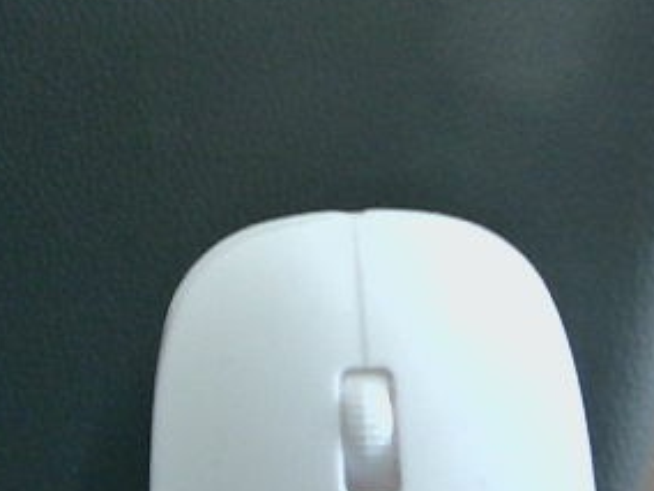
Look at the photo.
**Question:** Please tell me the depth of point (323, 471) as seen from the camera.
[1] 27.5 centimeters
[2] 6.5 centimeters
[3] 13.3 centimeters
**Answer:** [3] 13.3 centimeters

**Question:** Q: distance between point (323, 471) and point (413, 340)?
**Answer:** 2.0 centimeters

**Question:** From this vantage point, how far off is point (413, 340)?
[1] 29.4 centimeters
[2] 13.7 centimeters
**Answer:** [2] 13.7 centimeters

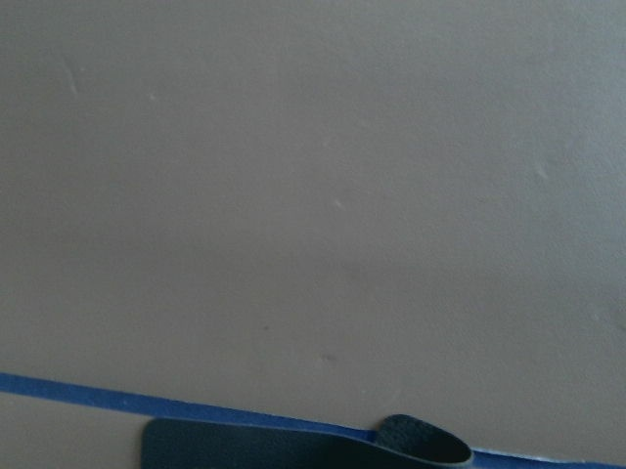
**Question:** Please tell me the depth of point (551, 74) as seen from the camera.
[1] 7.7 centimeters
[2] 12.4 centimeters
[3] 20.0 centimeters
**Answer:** [3] 20.0 centimeters

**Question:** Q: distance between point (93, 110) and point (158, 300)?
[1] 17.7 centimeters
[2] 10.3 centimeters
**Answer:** [2] 10.3 centimeters

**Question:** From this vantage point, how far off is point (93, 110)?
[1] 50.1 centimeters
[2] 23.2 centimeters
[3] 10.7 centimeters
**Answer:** [2] 23.2 centimeters

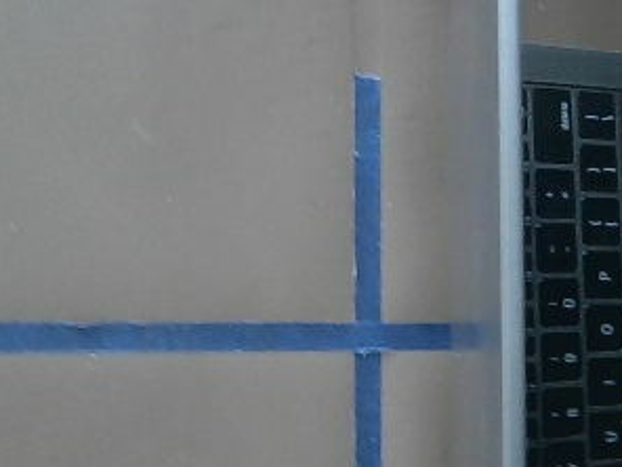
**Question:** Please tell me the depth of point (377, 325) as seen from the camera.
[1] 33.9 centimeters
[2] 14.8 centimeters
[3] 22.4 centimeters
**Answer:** [1] 33.9 centimeters

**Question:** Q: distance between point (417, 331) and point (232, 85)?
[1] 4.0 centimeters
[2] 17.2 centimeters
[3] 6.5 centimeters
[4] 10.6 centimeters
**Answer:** [4] 10.6 centimeters

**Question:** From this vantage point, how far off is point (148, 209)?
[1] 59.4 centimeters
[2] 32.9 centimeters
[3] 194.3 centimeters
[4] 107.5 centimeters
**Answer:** [2] 32.9 centimeters

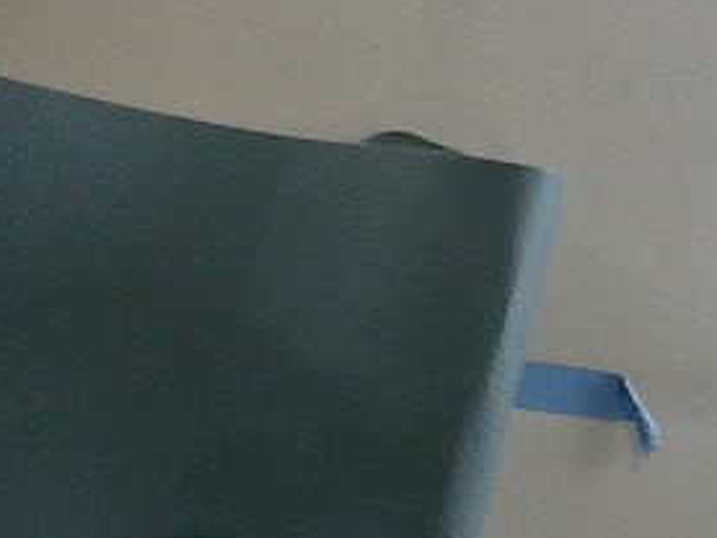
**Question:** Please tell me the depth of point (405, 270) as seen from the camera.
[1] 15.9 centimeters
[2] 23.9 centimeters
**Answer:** [2] 23.9 centimeters

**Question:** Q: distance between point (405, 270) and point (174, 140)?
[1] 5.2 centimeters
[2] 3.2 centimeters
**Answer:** [1] 5.2 centimeters

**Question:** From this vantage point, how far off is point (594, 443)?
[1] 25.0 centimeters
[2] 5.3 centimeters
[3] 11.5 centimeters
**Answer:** [1] 25.0 centimeters

